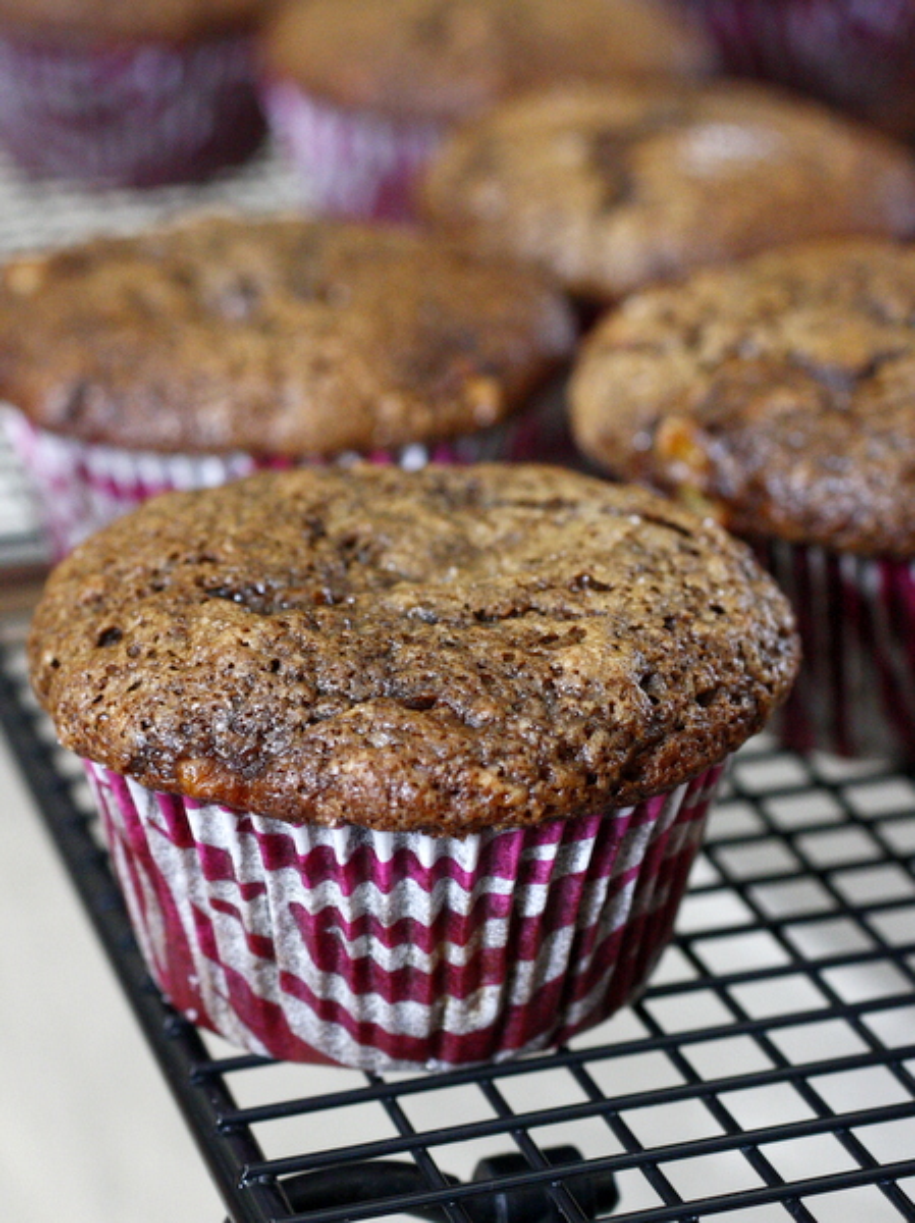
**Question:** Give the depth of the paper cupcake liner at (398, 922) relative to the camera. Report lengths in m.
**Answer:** 0.249 m.

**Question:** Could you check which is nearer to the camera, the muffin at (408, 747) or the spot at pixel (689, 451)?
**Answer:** The muffin at (408, 747).

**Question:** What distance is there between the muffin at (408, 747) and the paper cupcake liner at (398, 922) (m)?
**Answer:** 0.025 m.

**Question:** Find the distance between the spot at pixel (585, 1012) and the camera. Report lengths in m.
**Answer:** 0.267 m.

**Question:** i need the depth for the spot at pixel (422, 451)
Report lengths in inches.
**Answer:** 12.8 in.

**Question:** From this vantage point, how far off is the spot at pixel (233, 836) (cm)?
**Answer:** 24.5 cm.

